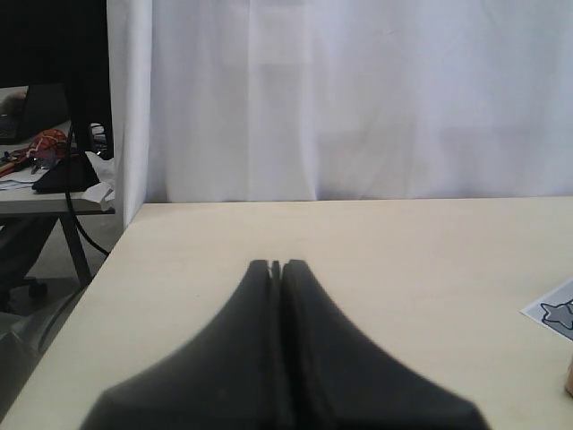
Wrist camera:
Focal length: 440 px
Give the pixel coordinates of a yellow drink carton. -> not in view
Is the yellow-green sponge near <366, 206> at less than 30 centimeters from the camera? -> can't see any yellow-green sponge
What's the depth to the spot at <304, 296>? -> approx. 9.6 centimeters
